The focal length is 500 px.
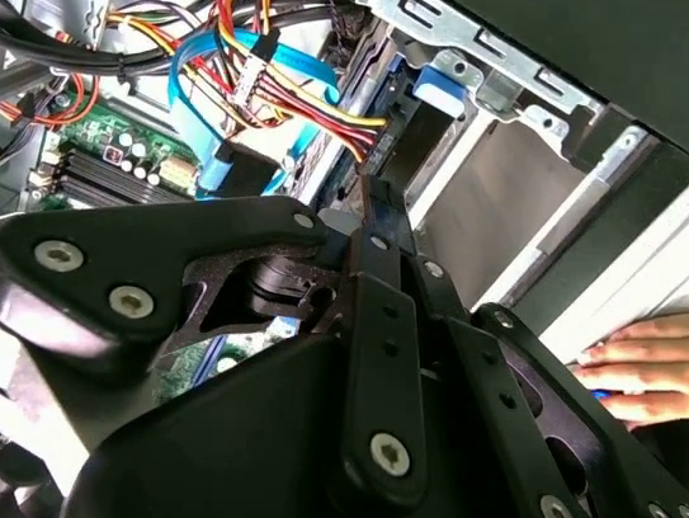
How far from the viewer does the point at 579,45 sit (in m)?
0.14

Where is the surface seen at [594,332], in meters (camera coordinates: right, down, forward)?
(0.211, 0.062, 0.424)

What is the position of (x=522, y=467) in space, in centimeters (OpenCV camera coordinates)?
(2.6, 3.0, 7.3)

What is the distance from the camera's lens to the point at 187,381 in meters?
0.44

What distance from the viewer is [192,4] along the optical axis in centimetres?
28.7

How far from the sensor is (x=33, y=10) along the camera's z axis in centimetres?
23.7

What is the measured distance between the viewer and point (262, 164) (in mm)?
129

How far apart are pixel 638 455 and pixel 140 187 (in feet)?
1.03

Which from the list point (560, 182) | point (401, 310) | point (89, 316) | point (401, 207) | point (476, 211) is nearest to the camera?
point (89, 316)

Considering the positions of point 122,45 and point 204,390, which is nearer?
point 204,390

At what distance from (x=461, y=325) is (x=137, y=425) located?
0.07 metres

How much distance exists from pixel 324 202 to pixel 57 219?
0.403 feet

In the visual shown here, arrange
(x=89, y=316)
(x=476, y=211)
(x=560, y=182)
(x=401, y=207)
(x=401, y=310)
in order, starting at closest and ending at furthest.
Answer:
1. (x=89, y=316)
2. (x=401, y=310)
3. (x=401, y=207)
4. (x=560, y=182)
5. (x=476, y=211)

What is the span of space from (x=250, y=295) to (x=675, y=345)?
1.300 feet

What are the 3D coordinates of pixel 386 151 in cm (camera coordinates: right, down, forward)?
(1.4, -3.6, 16.6)

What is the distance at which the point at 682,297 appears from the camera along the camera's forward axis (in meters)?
0.40

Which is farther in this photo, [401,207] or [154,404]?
[401,207]

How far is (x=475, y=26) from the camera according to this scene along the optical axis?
14.0 centimetres

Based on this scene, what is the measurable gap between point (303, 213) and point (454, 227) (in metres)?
0.20

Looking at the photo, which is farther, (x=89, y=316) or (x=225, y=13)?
(x=225, y=13)

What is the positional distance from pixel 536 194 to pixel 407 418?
183 mm

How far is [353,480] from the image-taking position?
0.200 ft

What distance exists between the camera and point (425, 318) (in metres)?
0.11
